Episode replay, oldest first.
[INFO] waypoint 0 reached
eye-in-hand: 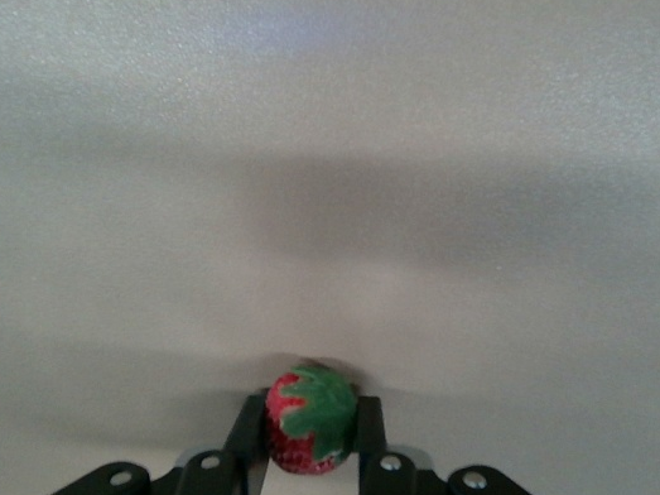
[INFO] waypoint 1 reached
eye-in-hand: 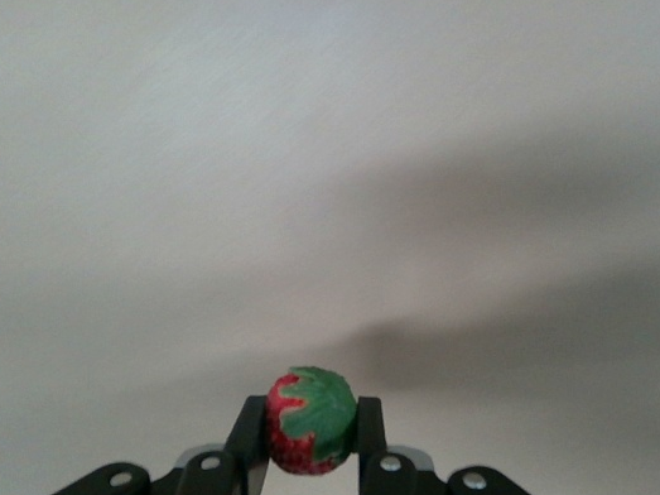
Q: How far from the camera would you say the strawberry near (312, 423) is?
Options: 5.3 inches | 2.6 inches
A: 5.3 inches
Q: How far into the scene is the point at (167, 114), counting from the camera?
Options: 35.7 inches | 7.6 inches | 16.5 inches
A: 7.6 inches
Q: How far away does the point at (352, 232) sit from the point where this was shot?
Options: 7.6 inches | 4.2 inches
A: 7.6 inches
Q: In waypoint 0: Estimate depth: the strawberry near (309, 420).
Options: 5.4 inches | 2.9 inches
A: 5.4 inches
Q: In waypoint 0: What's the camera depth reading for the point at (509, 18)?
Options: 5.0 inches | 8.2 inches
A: 5.0 inches
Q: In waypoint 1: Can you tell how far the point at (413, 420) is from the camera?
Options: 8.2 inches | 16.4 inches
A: 8.2 inches
